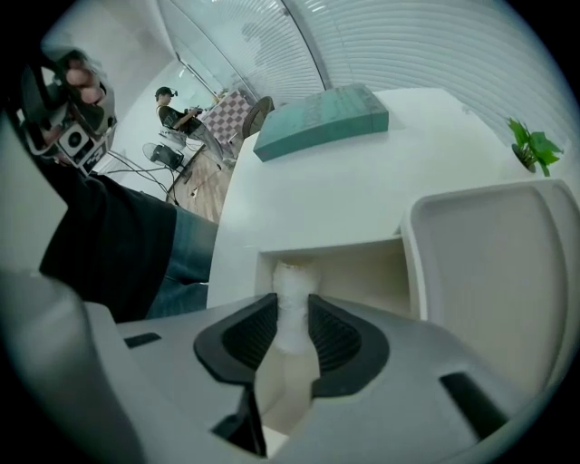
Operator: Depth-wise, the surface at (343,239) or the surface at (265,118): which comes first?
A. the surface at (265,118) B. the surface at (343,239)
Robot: B
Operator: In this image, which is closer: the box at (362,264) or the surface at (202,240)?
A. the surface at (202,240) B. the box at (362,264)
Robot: B
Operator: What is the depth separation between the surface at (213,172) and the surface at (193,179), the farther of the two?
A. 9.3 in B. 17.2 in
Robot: B
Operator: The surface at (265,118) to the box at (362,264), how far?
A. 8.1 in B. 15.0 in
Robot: B
